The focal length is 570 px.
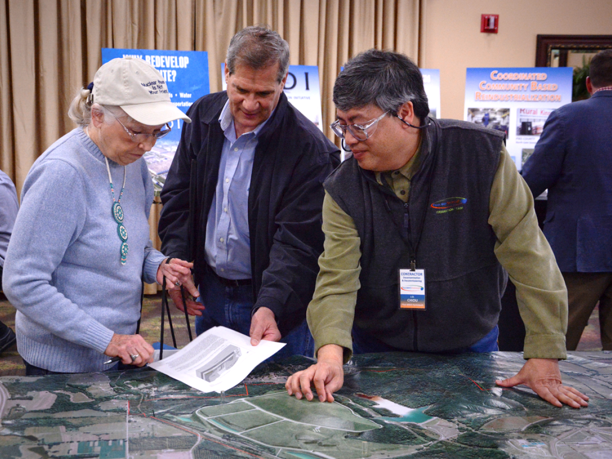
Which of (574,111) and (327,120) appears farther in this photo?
(327,120)

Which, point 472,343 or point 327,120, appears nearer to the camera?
point 472,343

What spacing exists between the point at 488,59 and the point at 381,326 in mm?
4454

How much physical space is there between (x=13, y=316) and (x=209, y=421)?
3.67 meters

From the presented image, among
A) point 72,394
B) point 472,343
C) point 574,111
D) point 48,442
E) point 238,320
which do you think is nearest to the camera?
point 48,442

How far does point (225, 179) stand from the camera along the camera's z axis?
183 cm

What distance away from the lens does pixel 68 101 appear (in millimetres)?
4667

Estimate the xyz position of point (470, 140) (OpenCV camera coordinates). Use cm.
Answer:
(41, -22, 143)

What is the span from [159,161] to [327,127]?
168 centimetres

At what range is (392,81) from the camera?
1.33 m

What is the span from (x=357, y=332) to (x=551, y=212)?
1.55m

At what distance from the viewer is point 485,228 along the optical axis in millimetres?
1430

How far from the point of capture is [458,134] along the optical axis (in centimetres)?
144

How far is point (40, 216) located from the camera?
4.17ft

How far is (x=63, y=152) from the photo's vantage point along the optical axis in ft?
4.44

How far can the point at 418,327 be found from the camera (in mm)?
1500

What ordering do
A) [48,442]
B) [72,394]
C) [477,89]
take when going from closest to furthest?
1. [48,442]
2. [72,394]
3. [477,89]

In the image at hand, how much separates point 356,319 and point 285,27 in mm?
3962

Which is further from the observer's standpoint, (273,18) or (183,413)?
(273,18)

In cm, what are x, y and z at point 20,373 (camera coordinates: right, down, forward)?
(-157, 79, 313)

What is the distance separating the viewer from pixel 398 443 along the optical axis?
1041 millimetres

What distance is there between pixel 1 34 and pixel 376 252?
13.8ft

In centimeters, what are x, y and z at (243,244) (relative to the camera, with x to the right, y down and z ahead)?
(-20, 5, 184)
